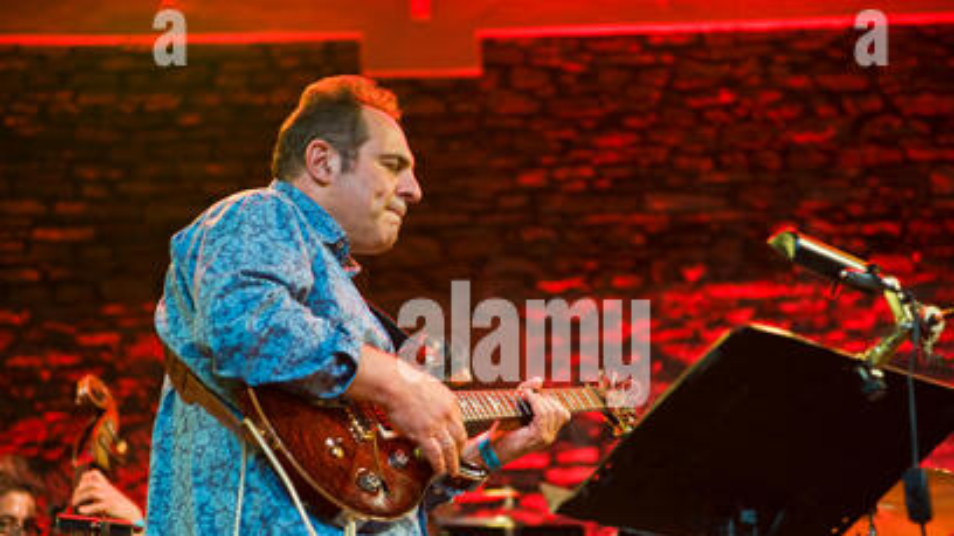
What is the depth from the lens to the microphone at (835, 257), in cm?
229.7
